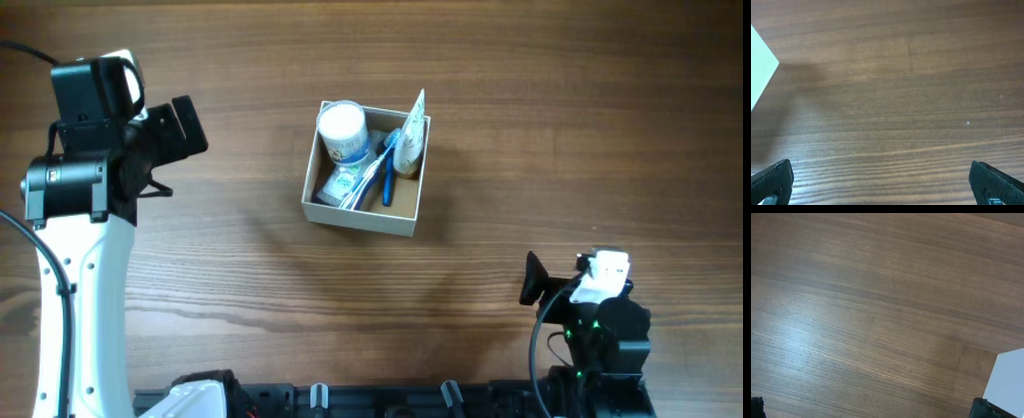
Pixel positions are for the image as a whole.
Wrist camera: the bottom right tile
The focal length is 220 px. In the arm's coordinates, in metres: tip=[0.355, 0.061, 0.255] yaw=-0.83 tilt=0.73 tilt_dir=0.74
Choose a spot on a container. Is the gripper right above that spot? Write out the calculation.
Container: pixel (1017, 385)
Going straight down, the gripper lands at: (867, 396)
Offset right in the image ≈ 0.201 m
Offset up in the image ≈ 0.017 m
Image right, in the arm's axes = (cos(yaw), sin(yaw)) = (cos(-0.83), sin(-0.83)) = (0.675, -0.738)
Image up, in the arm's axes = (-sin(yaw), cos(yaw)) = (0.738, 0.675)
Move = offset right × image right + offset up × image up = 0.201 × (0.675, -0.738) + 0.017 × (0.738, 0.675) = (0.148, -0.137) m
New position = tip + move = (0.355, 0.061) + (0.148, -0.137) = (0.503, -0.076) m
Length of the move = √(0.148² + (-0.137)²) = 0.202 m
Lined up (within 0.02 m)? 0.202 ≥ 0.02, so no
